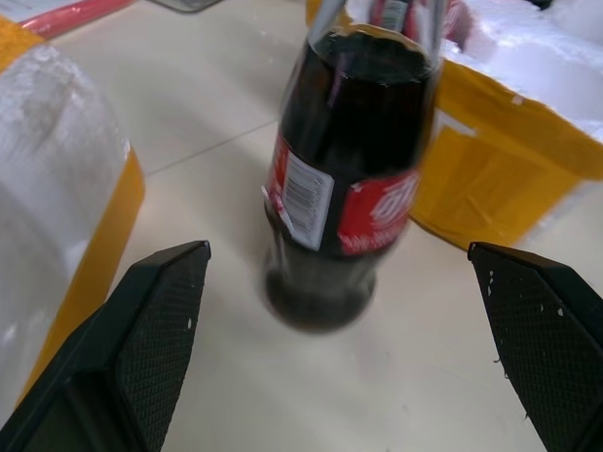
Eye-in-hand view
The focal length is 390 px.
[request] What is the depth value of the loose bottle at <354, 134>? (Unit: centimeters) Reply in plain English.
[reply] The loose bottle at <354, 134> appears at a camera distance of 11.7 cm.
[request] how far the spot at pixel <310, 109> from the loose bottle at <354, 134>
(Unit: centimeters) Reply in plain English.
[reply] A string stretched from the spot at pixel <310, 109> to the loose bottle at <354, 134> would measure 1.6 cm.
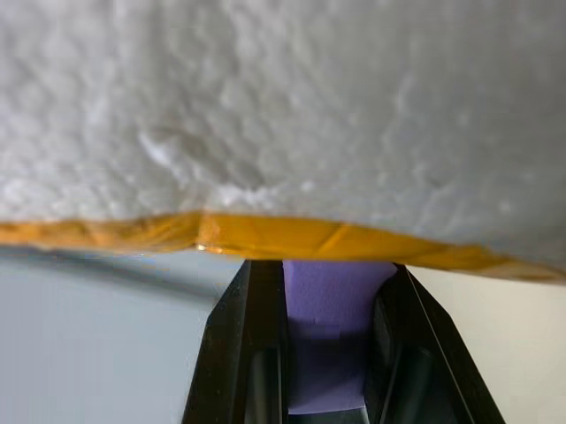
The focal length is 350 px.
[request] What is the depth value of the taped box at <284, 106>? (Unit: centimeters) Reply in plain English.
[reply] The taped box at <284, 106> appears at a camera distance of 5.0 cm.
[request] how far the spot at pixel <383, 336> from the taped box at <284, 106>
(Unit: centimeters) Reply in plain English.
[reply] A string stretched from the spot at pixel <383, 336> to the taped box at <284, 106> would measure 4.7 cm.
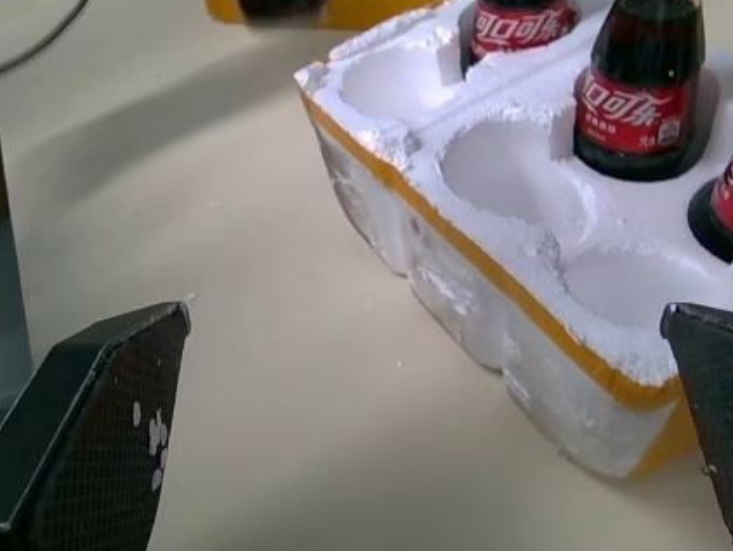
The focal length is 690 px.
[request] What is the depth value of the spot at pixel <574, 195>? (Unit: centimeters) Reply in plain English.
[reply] The spot at pixel <574, 195> appears at a camera distance of 31.5 cm.
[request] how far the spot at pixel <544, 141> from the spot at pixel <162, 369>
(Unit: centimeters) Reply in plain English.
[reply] A string stretched from the spot at pixel <544, 141> to the spot at pixel <162, 369> would measure 27.1 cm.
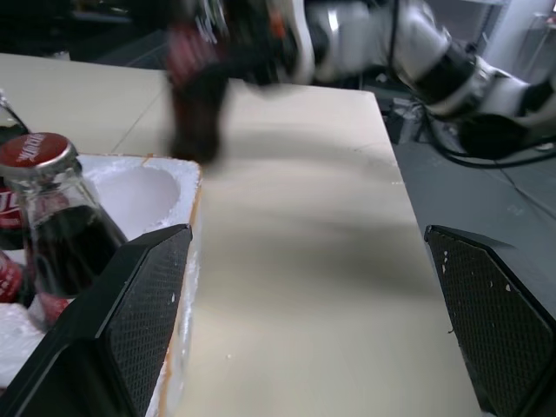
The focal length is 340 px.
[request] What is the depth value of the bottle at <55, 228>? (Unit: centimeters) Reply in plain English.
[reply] The bottle at <55, 228> appears at a camera distance of 15.1 cm.
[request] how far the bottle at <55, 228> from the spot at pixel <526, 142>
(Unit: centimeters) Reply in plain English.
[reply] A string stretched from the bottle at <55, 228> to the spot at pixel <526, 142> would measure 39.3 cm.
